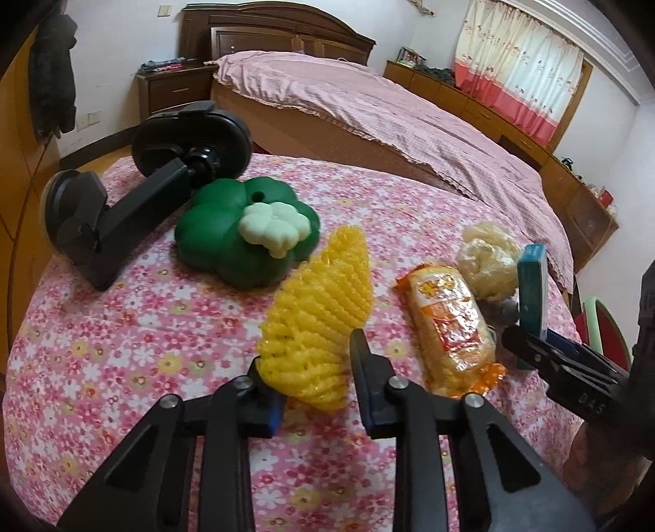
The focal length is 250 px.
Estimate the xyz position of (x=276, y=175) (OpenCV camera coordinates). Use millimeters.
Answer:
(-45, -90, 223)

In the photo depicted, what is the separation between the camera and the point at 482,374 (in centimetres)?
11.3

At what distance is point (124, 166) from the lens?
0.616 ft

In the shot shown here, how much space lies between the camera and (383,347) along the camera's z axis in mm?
135

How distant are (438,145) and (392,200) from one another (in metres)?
0.657

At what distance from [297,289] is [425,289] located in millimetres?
93

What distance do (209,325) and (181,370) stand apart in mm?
29

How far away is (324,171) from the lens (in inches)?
9.68

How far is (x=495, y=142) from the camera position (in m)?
2.082

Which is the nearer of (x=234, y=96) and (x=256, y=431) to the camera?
(x=256, y=431)

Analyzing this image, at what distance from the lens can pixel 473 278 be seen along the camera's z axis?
0.162m

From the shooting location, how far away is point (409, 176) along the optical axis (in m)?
0.705

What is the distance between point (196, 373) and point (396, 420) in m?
0.091

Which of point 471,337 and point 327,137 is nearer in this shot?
point 471,337

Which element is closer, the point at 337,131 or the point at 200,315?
the point at 200,315

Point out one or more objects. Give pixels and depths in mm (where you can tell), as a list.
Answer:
- black phone holder (123, 213): 105 mm
- floral tabletop (123, 327): 102 mm
- floral worktop (123, 348): 95 mm
- bed (369, 111): 794 mm
- orange-and-yellow snack packet (448, 323): 129 mm
- bright yellow ribbed foam net (319, 319)

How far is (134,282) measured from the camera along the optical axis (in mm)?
120

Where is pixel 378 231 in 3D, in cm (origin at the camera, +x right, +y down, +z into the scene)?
(4.4, -3.2, 20.3)
